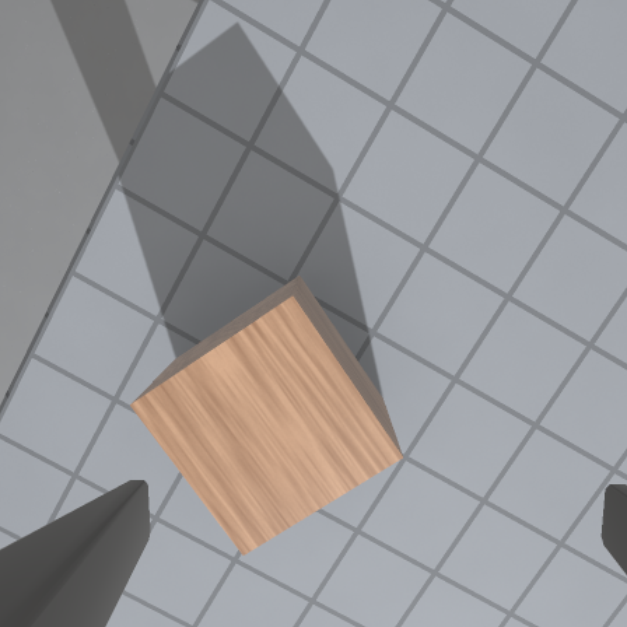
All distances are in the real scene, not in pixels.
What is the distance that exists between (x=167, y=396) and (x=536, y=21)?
0.529 ft

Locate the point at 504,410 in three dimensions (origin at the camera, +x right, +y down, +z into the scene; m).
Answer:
(0.068, 0.034, 0.215)

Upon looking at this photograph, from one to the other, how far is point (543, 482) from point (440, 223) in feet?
0.331

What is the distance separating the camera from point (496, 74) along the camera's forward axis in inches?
7.77

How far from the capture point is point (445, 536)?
8.79 inches

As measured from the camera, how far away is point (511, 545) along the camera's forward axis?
0.223m

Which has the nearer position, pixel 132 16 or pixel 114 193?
pixel 114 193

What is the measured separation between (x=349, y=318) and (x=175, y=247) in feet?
0.211

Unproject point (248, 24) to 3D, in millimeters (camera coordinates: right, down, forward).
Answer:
(-21, -92, 196)

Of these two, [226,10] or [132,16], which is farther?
[132,16]

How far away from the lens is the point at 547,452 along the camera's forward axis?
218mm

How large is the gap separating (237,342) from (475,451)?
107 mm

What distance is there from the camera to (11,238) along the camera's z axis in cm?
109.3

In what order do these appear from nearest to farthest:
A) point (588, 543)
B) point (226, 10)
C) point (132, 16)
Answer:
1. point (226, 10)
2. point (588, 543)
3. point (132, 16)

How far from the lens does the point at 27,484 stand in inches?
8.73

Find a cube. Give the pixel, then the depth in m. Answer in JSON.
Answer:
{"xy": [270, 417], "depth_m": 0.161}

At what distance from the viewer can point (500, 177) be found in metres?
0.202

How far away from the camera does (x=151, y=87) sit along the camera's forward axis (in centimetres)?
104.9
